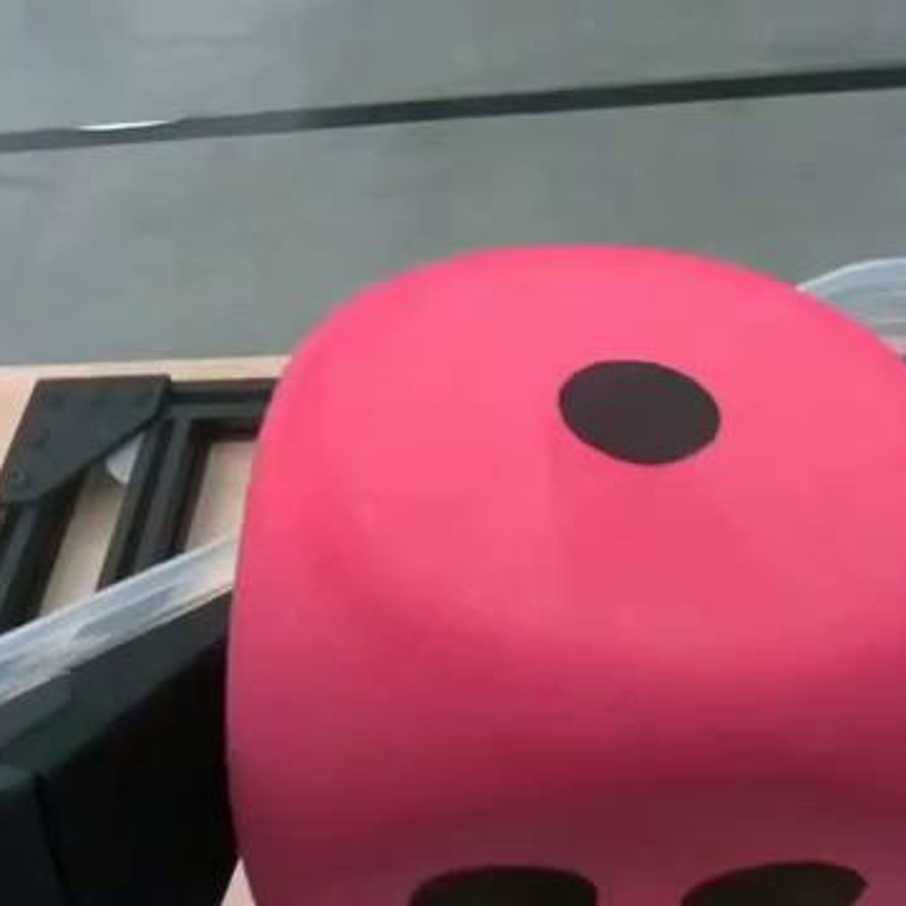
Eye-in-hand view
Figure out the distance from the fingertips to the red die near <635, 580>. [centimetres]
approx. 3.8 centimetres
